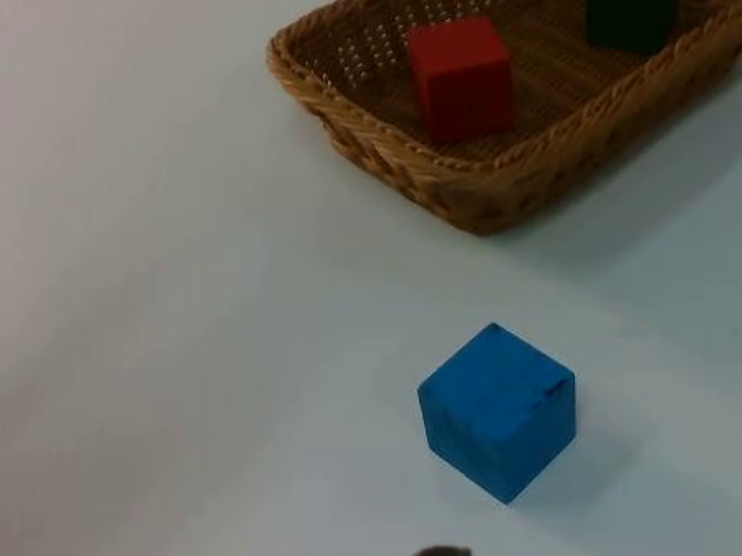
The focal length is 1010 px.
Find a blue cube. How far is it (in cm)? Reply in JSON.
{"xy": [499, 411], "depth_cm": 42.0}
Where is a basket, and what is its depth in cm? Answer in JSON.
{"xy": [484, 181], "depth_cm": 49.3}
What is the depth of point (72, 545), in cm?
44.7
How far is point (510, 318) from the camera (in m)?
0.521
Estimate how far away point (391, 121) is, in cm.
61.5
